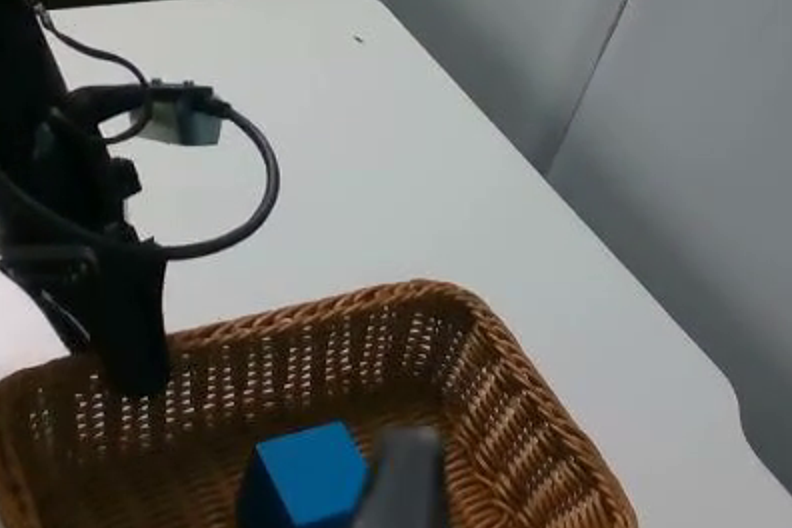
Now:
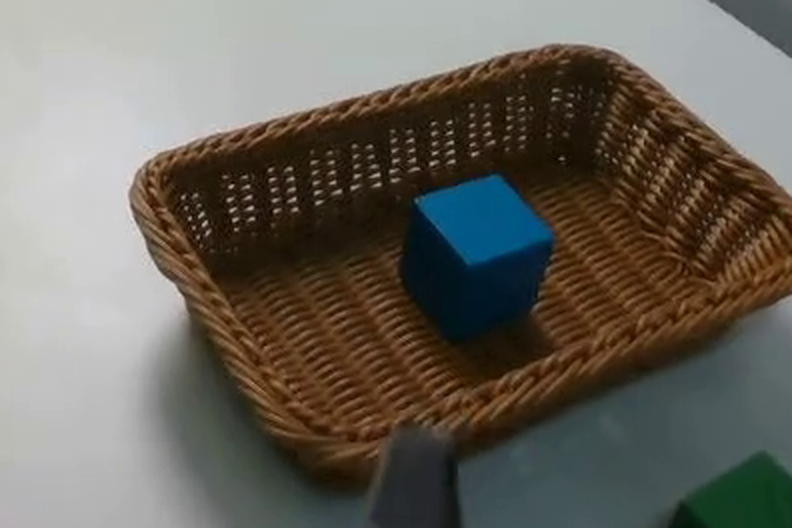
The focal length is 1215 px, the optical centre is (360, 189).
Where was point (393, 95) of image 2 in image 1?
[256, 322]
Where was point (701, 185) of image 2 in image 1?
[534, 442]
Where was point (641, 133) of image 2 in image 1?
[488, 377]
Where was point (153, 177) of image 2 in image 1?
[2, 402]
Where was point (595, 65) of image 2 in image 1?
[454, 304]
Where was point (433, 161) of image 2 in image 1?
[288, 383]
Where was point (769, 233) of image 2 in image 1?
[587, 505]
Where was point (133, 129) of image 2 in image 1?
[3, 309]
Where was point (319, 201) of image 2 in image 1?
[170, 418]
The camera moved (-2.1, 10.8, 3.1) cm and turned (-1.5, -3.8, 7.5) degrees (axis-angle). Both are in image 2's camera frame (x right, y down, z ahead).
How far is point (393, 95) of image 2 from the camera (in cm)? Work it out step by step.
In image 1: (256, 322)
Lens distortion: small
Corrected for the turn = (256, 322) rotated by (1.5, 3.8, -7.5) degrees = (353, 297)
Disparity in y = 297 − 95 = 202 px
Pixels from centre = 297 − 189 = 108 px
Depth = (focal length × move down − pixels from centre × move ahead) / disparity = (1215 × 10.8 − 108 × 3.1) / 202 = (13122 − 334.8) / 202 = 12787.2 / 202 = 63.3 cm
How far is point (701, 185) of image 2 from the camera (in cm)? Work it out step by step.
In image 1: (534, 442)
Lens distortion: small
Corrected for the turn = (534, 442) rotated by (1.5, 3.8, -7.5) degrees = (646, 382)
Disparity in y = 382 − 185 = 197 px
Pixels from centre = 382 − 189 = 193 px
Depth = (focal length × move down − pixels from centre × move ahead) / disparity = (1215 × 10.8 − 193 × 3.1) / 197 = (13122 − 598.3) / 197 = 12523.7 / 197 = 63.6 cm
